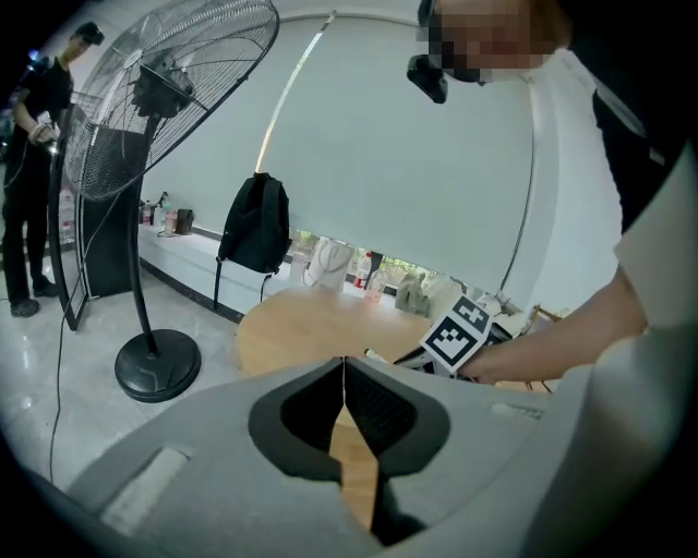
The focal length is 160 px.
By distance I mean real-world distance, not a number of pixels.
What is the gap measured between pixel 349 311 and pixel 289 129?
3.548ft

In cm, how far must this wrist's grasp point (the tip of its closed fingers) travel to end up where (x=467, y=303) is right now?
19.2

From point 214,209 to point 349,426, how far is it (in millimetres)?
1393

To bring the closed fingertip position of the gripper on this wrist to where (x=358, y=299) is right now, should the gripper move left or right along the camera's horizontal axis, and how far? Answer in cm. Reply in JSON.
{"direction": "right", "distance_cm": 3.8}

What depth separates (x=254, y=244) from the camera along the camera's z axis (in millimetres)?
748

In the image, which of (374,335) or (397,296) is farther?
(397,296)

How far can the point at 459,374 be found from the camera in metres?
0.19

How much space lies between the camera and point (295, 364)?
0.27 metres

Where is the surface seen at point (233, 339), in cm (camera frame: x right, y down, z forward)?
(-63.0, 35.7, 77.7)

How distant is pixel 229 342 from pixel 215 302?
10.92 inches

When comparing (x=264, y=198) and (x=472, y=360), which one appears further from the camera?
(x=264, y=198)

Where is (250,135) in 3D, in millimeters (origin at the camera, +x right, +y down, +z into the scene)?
(-633, -922, 785)

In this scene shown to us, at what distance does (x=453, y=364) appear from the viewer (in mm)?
178

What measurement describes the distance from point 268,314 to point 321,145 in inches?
36.21

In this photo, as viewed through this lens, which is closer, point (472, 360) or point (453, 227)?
point (472, 360)

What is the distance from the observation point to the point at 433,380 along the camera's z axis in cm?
6.4

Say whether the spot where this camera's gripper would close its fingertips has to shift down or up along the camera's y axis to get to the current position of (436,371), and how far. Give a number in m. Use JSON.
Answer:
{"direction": "down", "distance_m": 0.084}

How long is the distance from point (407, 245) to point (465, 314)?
2.438 feet

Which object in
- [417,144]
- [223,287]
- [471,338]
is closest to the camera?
[471,338]

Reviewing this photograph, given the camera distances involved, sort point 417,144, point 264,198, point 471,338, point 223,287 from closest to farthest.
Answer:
1. point 471,338
2. point 264,198
3. point 417,144
4. point 223,287

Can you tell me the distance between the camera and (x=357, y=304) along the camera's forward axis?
604mm

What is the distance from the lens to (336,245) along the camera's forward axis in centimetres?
80.1

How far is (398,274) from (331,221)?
0.55 meters

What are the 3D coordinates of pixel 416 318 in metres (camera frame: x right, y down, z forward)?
(0.281, 0.175, 0.626)

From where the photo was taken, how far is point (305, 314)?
44.0 centimetres

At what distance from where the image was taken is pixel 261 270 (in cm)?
76.7

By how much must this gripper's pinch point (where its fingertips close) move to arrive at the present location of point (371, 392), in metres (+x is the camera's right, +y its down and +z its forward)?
(0.004, 0.005, -0.039)
